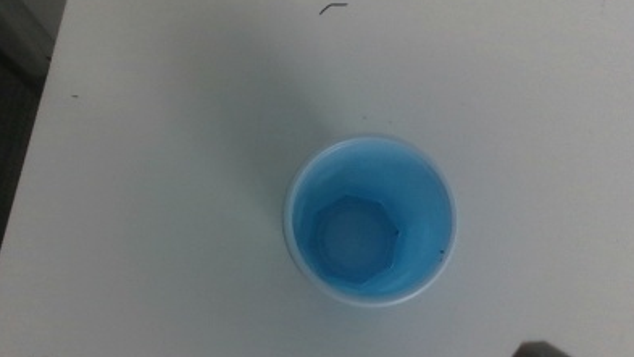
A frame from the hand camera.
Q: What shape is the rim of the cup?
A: The rim of the cup is round.
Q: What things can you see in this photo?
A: I can see a blue cup on a pale table, a few small dark marks on the surface, and a bit of something dark at the bottom edge.
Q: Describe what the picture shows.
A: The picture looks down into a blue cup with a lighter rim, standing on a pale, plain surface in dim light.
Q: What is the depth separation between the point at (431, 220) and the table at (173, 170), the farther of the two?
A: Just about 0.053 m.
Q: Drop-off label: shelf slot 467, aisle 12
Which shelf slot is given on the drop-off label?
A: Shelf slot 467
